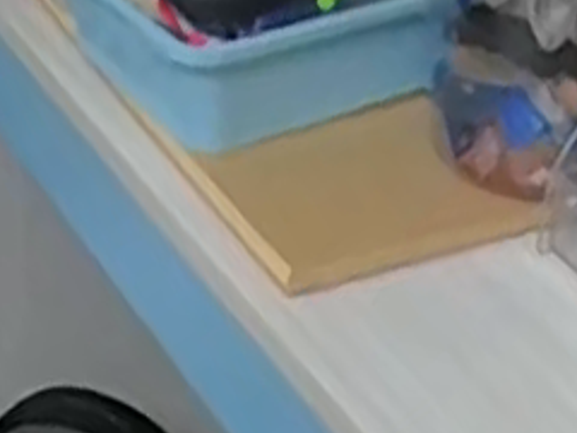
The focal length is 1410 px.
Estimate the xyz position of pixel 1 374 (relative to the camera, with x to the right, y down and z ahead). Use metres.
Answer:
(-0.229, 0.125, 1.145)

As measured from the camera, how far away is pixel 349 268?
547 mm

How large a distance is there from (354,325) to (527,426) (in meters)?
0.082

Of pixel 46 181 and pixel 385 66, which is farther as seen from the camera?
pixel 46 181

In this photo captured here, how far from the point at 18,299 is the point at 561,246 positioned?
630 mm

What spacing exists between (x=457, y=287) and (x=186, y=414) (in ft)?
2.316

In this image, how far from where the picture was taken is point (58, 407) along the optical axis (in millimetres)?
946

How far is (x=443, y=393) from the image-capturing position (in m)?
0.559

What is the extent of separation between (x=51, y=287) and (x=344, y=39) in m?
0.568

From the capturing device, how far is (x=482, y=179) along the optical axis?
0.577 meters

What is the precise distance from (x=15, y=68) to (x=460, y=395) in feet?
1.448

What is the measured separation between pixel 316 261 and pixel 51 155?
0.482 m

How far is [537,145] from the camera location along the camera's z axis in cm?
55.3

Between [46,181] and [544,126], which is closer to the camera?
[544,126]

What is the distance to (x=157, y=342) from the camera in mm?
1175

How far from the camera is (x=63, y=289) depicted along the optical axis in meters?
1.109

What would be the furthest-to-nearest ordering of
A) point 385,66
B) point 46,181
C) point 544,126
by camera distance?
1. point 46,181
2. point 385,66
3. point 544,126

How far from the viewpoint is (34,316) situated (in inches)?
43.95

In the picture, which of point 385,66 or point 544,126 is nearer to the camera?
point 544,126

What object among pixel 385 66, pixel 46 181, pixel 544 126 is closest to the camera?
pixel 544 126

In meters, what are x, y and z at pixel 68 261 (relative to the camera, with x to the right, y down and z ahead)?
(-0.167, 0.033, 1.086)

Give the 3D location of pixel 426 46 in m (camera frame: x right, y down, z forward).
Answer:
(0.060, -0.073, 0.608)

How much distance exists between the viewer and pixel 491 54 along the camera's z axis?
53.6 centimetres
